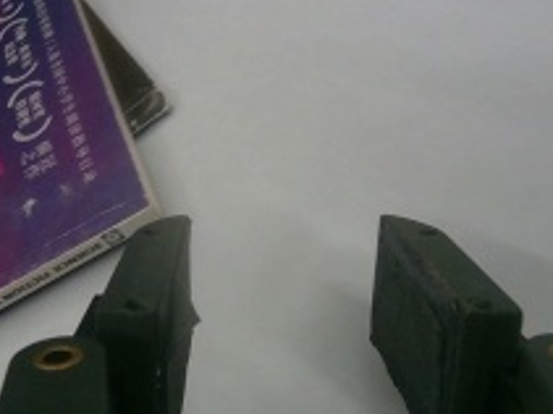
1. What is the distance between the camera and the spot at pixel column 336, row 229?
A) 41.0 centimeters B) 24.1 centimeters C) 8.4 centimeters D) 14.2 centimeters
D
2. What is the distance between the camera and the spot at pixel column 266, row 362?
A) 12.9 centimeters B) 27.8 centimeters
A
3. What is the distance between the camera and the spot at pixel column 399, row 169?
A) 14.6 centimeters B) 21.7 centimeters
A
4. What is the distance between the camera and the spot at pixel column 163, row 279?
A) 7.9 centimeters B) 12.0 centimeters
A
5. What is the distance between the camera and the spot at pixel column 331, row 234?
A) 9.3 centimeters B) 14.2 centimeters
B
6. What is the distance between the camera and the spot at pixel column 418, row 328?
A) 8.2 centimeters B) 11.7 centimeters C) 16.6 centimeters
A
